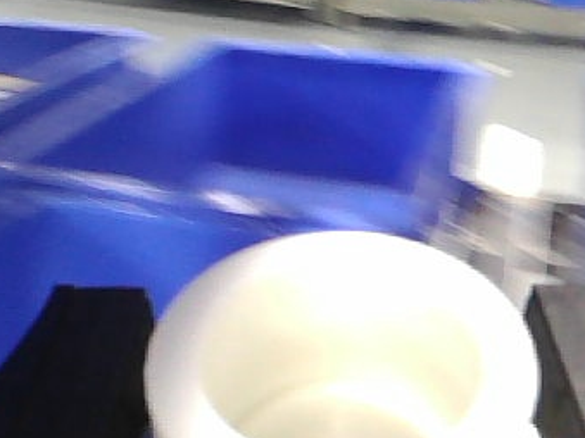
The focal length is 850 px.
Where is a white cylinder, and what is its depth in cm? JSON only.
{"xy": [320, 347], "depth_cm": 11.9}
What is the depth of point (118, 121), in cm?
83.0
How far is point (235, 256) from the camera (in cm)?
12.5
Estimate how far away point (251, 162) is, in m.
1.096
